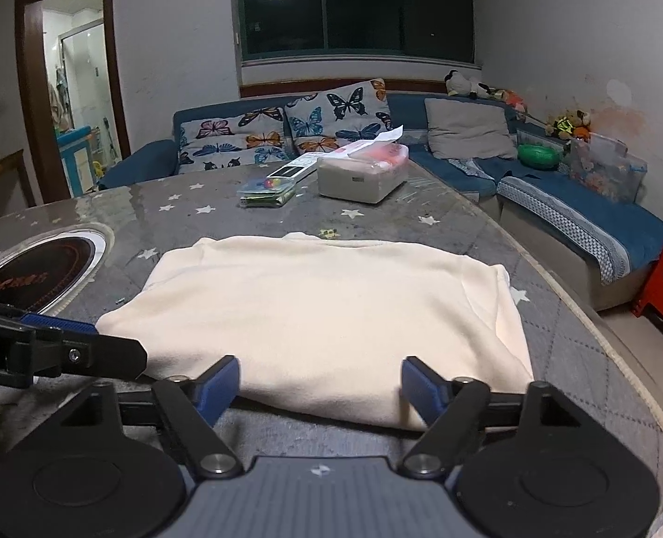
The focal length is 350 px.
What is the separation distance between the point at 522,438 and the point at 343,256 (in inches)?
8.64

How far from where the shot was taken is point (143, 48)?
162.1 centimetres

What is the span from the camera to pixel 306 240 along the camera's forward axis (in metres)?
0.296

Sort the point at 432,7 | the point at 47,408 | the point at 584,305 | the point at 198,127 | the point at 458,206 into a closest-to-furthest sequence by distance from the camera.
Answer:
1. the point at 47,408
2. the point at 584,305
3. the point at 458,206
4. the point at 198,127
5. the point at 432,7

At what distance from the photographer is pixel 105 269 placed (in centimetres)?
31.7

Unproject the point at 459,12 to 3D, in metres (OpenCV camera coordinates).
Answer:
(1.169, -2.313, 2.346)

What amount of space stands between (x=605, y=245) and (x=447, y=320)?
1.234 m

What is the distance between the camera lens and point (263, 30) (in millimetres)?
2278

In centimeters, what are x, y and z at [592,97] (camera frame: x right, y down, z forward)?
(158.5, -104.6, 146.6)

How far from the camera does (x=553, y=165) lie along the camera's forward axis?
1.677m

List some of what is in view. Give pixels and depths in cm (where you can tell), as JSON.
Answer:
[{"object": "folded cream fleece garment", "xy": [320, 309], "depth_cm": 21.2}, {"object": "grey star-printed quilted table cover", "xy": [414, 216], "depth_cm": 39.1}, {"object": "blue corner sofa", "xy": [568, 197], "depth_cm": 130.5}, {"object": "clear plastic box", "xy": [269, 190]}, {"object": "round black induction cooktop", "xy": [35, 267], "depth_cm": 34.1}, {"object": "beige tissue box", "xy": [361, 174], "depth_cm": 40.9}]

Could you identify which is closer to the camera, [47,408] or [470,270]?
[47,408]

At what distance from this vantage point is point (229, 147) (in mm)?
1760

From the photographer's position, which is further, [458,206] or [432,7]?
[432,7]

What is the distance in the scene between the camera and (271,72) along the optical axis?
7.309 feet

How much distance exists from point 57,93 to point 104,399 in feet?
14.200

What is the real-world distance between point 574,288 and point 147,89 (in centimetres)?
253.4

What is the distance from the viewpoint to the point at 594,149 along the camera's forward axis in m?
1.358
